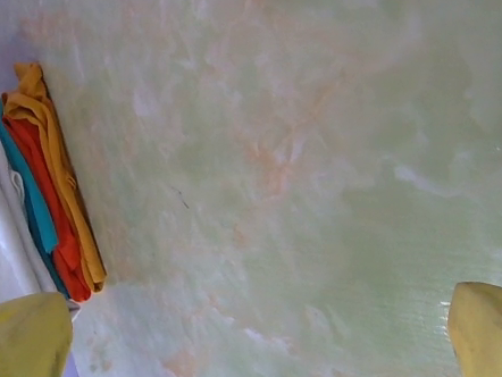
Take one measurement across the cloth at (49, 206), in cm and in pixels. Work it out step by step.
Actual size: about 18.1 cm
Edge pixels: (19, 120), (83, 300)
Size in the image = sqrt((83 - 19)^2 + (300 - 120)^2) = 191 px
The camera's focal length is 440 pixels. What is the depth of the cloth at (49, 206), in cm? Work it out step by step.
Depth = focal length * actual size / size in the image = 440 * 18.1 / 191 = 41.7 cm
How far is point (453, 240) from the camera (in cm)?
13.2
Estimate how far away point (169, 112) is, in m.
0.248
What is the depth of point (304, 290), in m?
0.193
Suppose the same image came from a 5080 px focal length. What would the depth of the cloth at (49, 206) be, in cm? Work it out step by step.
Depth = focal length * actual size / size in the image = 5080 * 18.1 / 191 = 481.4 cm
